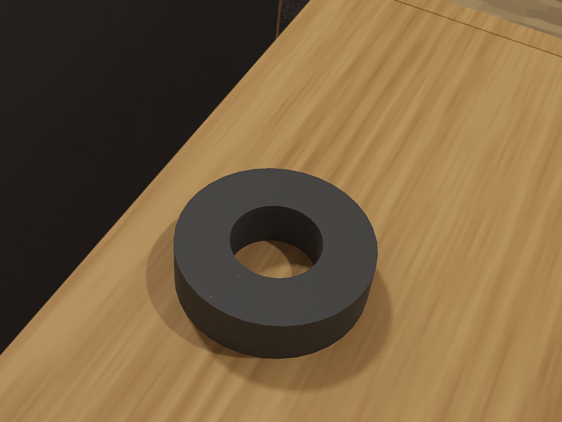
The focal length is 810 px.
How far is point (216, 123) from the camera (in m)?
0.34
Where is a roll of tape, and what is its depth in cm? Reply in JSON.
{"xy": [263, 302], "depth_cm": 25.9}
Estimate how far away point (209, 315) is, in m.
0.26
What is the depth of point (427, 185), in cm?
32.8
